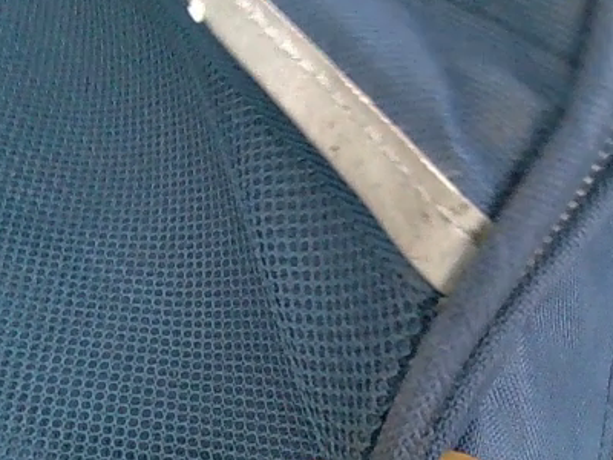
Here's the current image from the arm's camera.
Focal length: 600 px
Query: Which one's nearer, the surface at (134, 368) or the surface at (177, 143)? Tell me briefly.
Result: The surface at (134, 368), I think.
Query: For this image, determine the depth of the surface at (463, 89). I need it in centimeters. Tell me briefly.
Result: It's roughly 13.1 cm from the lens.
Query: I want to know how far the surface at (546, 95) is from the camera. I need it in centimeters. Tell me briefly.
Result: That's 12.5 cm.
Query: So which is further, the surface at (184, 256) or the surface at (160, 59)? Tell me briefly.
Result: The surface at (160, 59) is further away.
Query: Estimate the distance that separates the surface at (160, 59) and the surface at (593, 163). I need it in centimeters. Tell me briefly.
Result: 11.3 cm or so.
